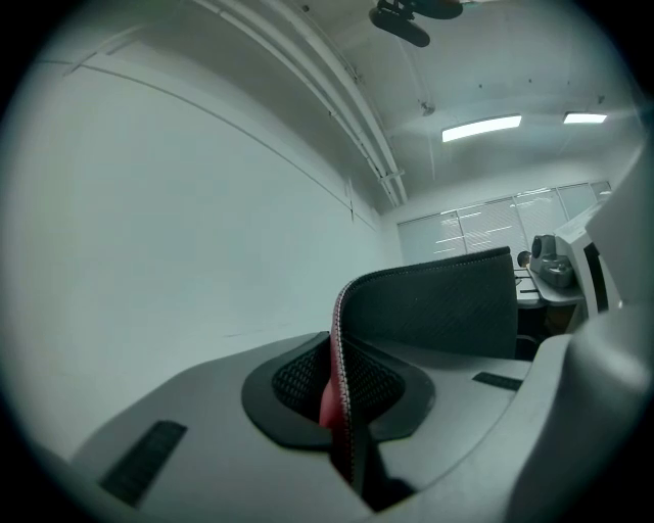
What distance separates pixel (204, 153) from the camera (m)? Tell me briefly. Pixel (204, 153) sits 0.486 metres from the camera.
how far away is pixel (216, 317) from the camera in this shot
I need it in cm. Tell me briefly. The camera is separated from pixel (216, 317) by 47.3 centimetres.
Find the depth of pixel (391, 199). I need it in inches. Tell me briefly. Pixel (391, 199) sits 93.2 inches from the camera.
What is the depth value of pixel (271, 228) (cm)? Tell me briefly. From where the picture was taken, pixel (271, 228) is about 75.6 centimetres away.
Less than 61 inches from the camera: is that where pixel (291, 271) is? Yes
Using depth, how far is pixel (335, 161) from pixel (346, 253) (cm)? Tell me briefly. The actual distance between pixel (335, 161) and pixel (346, 253) is close to 108.6 centimetres.
